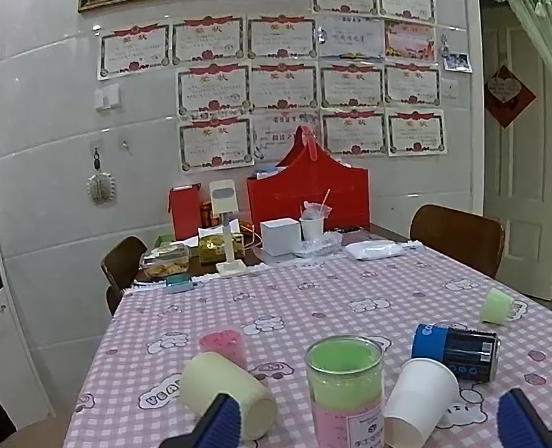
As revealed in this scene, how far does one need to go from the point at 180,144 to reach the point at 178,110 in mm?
126

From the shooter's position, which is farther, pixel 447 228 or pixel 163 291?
pixel 447 228

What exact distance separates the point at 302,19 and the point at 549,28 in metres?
1.33

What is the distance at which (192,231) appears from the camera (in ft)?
4.39

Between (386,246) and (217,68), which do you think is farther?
(217,68)

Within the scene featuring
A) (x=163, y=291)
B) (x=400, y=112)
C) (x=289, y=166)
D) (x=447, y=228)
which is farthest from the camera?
(x=400, y=112)

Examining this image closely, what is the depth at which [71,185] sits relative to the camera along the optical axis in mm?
1385

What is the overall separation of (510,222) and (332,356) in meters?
2.49

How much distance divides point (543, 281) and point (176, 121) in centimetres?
235.2

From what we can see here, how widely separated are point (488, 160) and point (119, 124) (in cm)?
222.5

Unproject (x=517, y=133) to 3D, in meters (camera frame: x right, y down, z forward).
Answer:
(1.490, -0.644, 2.181)

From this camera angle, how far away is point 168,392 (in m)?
0.51

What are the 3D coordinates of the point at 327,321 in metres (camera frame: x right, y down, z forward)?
(0.089, 0.170, 0.681)

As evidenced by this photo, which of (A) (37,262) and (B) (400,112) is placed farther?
(B) (400,112)

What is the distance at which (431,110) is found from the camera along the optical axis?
1.59 m

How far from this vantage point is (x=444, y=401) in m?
0.36

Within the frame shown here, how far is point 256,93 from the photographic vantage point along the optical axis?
4.791 feet

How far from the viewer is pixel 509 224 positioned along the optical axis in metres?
2.34

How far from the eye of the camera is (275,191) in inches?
52.79

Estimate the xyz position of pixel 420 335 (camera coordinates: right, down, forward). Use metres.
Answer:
(0.183, 0.141, 0.472)

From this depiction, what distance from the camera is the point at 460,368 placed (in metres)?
0.43

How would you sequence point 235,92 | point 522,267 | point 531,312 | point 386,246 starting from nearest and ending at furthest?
point 531,312, point 386,246, point 235,92, point 522,267

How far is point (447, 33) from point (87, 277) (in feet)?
5.92
